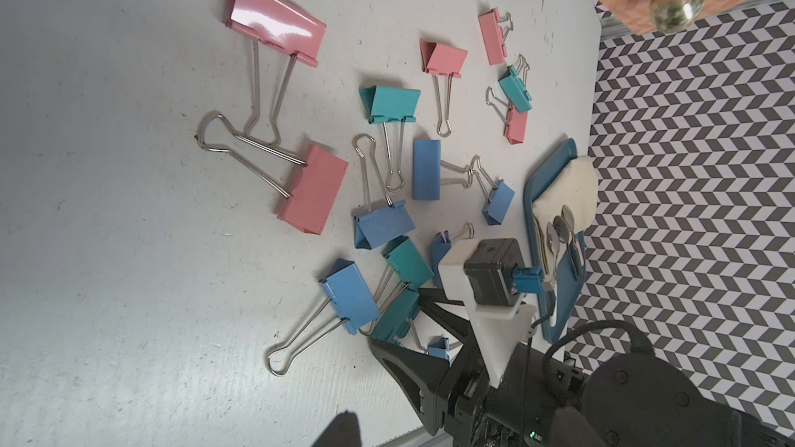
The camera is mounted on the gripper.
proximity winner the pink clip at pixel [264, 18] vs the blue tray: The pink clip.
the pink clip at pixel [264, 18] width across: 2.6cm.
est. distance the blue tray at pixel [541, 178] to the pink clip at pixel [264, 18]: 46.3cm.
